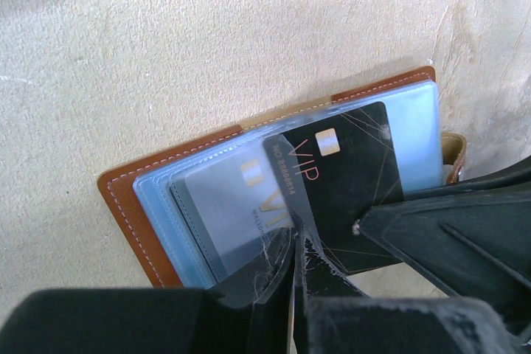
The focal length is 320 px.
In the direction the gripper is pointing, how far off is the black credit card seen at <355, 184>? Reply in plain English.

0.016m forward.

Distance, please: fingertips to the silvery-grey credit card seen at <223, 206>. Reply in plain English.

Around 0.036m to the silvery-grey credit card seen at <223, 206>.

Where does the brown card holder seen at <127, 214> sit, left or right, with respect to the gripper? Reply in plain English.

Left, no doubt.

